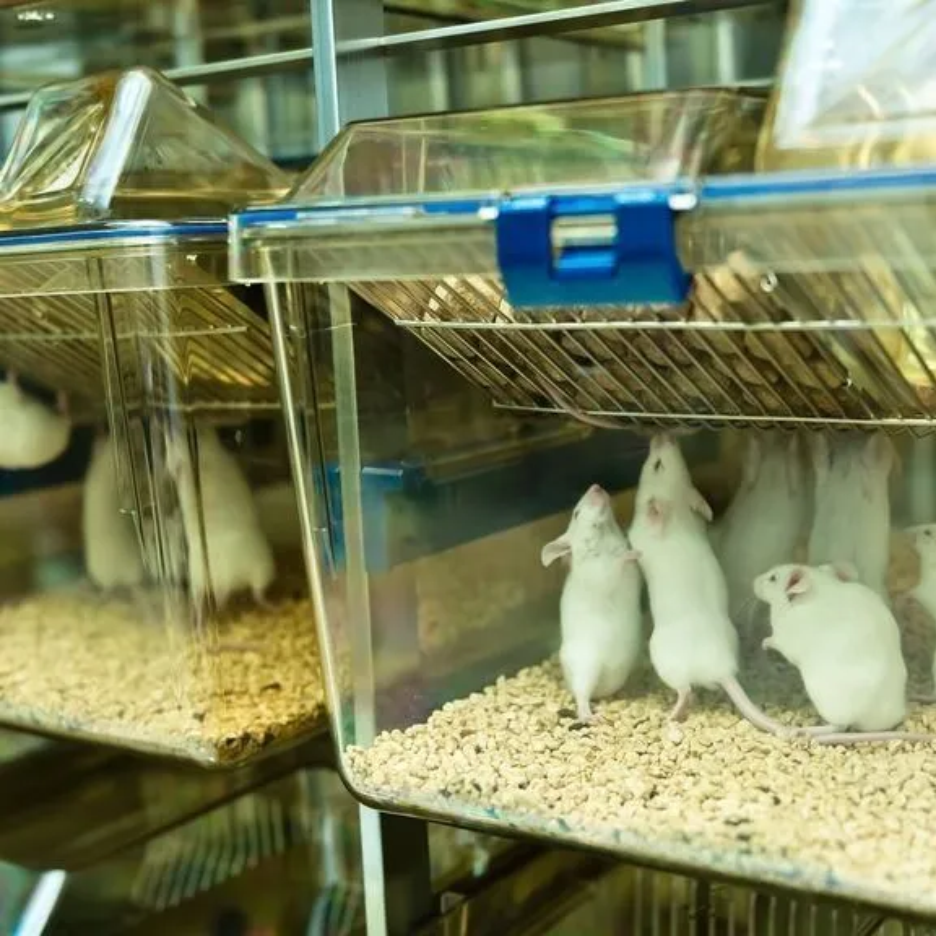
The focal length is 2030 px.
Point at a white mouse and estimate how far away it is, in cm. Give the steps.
Position in the image: (686, 587)
Opposite edges: (650, 441), (758, 727)
Apparent size = √((758 − 650)² + (727 − 441)²) = 306 px
Real size ≈ 9.9 cm
Depth = focal length × real size ÷ apparent size = 2030 × 9.9 ÷ 306 = 65.7 cm
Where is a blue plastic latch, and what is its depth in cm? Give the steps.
Position in the image: (590, 249)
Opposite edges: (498, 247), (676, 252)
Apparent size = √((676 − 498)² + (252 − 247)²) = 178 px
Real size ≈ 4.9 cm
Depth = focal length × real size ÷ apparent size = 2030 × 4.9 ÷ 178 = 55.9 cm
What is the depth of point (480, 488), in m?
0.714
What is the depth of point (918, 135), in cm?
54.5
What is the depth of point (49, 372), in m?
0.757
